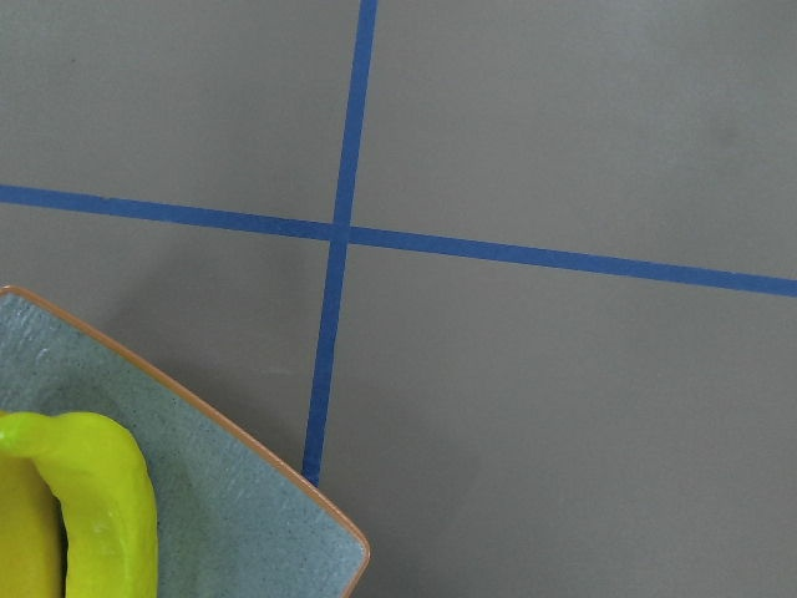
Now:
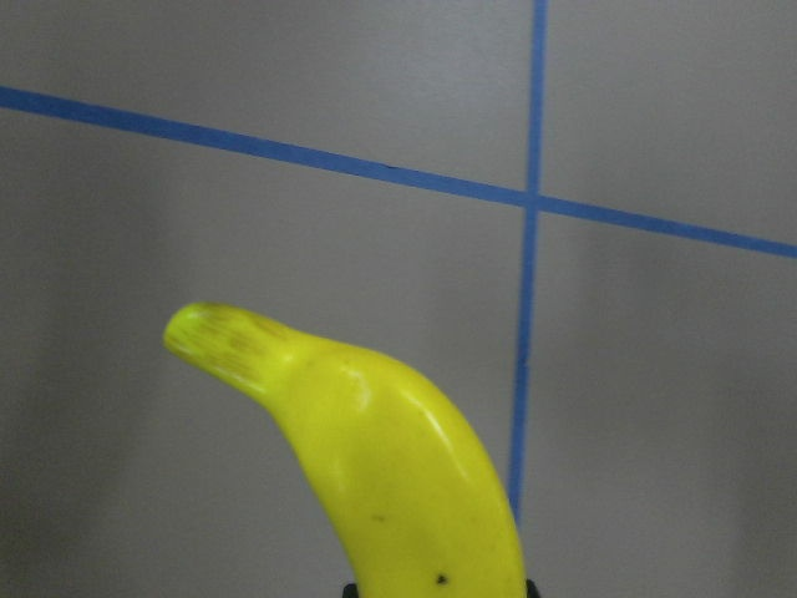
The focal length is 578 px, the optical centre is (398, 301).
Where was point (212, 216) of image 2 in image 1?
[689, 347]
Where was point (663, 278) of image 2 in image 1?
out of view
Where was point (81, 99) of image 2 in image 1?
[581, 251]
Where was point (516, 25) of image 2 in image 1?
out of view
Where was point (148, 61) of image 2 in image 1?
[632, 213]
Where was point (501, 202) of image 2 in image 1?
out of view
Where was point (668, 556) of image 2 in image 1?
out of view
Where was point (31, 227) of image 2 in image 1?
[547, 363]
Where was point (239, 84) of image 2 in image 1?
[707, 225]
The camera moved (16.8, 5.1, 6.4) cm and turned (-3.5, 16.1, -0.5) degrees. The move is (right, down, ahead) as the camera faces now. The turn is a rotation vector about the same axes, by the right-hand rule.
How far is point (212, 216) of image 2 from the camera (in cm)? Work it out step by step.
In image 1: (689, 347)
Lens distortion: small
With the camera's turn undone = (689, 347) rotated by (3.5, -16.1, 0.5) degrees = (506, 310)
Parallax in x = 506 − 212 = 294 px
Pixels from centre = 506 − 398 = 108 px
Depth = (focal length × move right − pixels from centre × move ahead) ÷ parallax = (578 × 16.8 − 108 × 6.4) ÷ 294 = (9710.4 − 691.2) ÷ 294 = 9019.2 ÷ 294 = 30.7 cm
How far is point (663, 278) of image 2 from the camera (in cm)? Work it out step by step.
In image 1: out of view, so can't triangulate
Depth ≈ 40.4 cm
